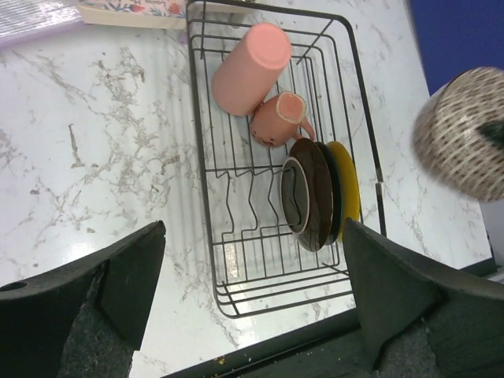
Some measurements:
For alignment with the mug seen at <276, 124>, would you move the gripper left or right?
right
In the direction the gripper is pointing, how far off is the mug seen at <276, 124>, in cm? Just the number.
26.0
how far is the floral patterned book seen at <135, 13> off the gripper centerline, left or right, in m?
0.149 left
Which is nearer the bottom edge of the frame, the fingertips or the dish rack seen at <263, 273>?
the dish rack seen at <263, 273>
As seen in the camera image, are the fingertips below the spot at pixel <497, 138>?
yes
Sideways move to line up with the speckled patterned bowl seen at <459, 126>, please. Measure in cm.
17.6 right
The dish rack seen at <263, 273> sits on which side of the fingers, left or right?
right
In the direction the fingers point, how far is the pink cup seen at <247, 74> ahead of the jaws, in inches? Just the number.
10.9
